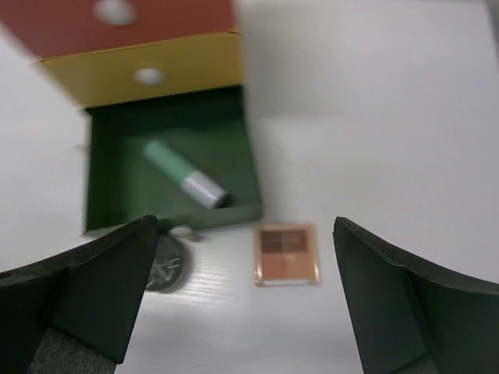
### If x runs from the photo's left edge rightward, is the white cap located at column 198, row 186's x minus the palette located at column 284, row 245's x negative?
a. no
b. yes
b.

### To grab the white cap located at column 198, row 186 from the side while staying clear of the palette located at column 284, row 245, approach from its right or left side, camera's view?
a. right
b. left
b.

